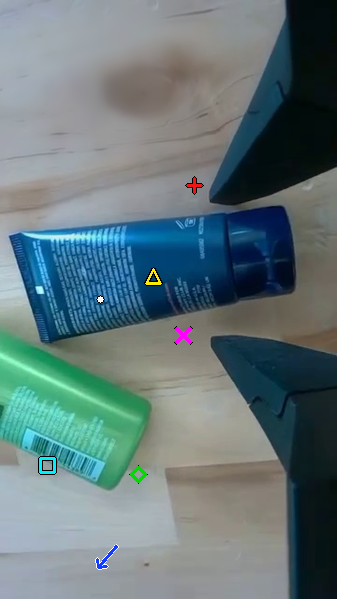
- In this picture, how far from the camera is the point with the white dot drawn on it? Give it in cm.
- 10.7 centimeters
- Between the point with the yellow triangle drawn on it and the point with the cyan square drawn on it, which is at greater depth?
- the point with the cyan square drawn on it
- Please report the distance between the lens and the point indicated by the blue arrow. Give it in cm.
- 15.3 centimeters
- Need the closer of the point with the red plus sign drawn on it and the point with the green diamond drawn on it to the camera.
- the point with the red plus sign drawn on it
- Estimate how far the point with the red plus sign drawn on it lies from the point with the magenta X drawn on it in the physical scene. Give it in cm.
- 5.9 centimeters
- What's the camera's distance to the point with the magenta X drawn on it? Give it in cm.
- 12.4 centimeters
